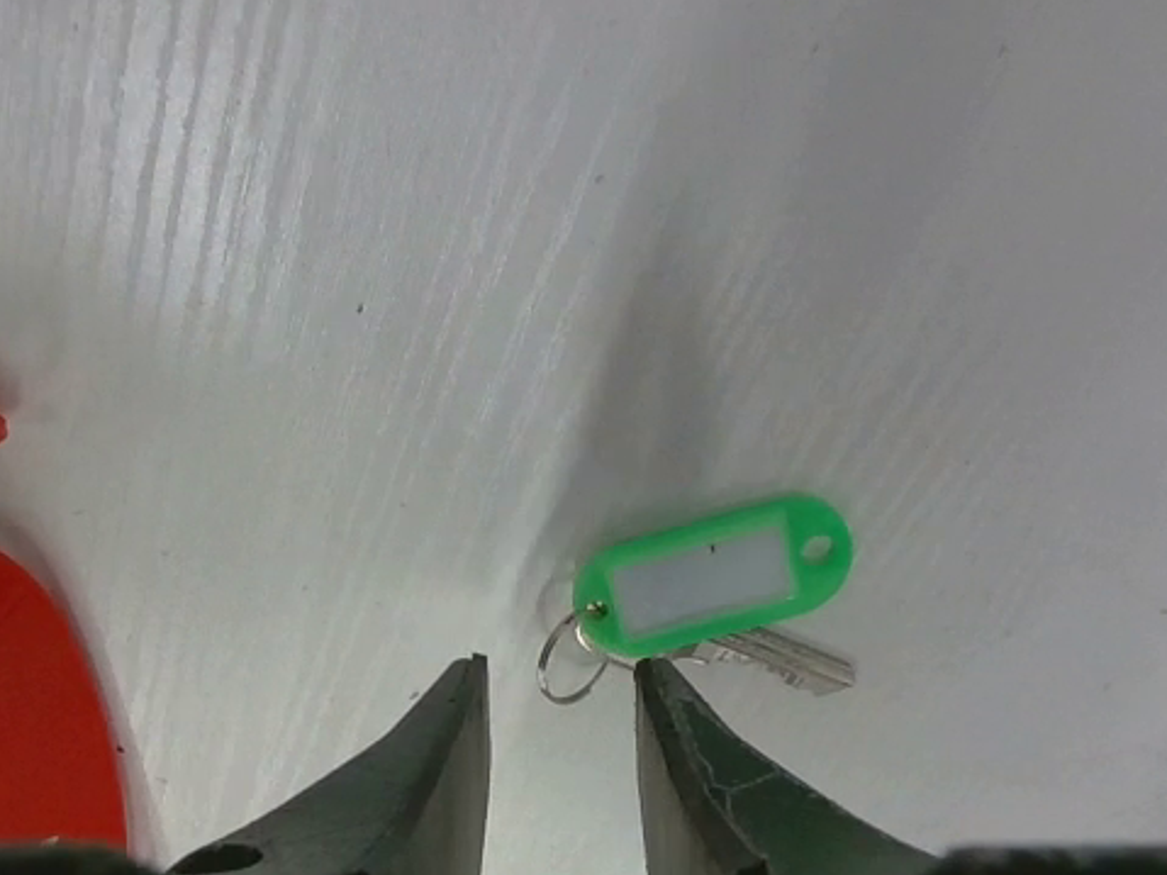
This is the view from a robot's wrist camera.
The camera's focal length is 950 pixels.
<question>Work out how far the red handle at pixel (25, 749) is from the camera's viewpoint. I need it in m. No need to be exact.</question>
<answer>Roughly 0.16 m from the viewpoint.</answer>
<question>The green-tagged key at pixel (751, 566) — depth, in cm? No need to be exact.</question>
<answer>The camera is 17 cm from the green-tagged key at pixel (751, 566).</answer>
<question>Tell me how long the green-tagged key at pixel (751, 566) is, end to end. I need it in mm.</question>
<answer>Roughly 49 mm.</answer>
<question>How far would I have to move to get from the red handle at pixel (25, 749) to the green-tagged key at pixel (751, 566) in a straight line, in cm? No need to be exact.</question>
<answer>It comes to 13 cm.</answer>
